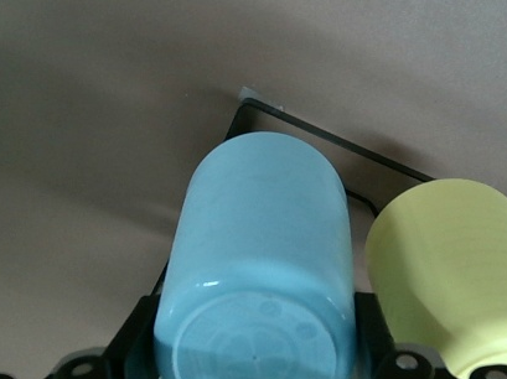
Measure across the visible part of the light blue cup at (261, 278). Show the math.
Actual size ≈ 5.5 cm
Opposite edges: (165, 278), (352, 278)
Size in the image = 352 − 165 = 187 px
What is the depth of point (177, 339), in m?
0.13
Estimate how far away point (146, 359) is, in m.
0.14
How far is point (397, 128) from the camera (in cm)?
29.0
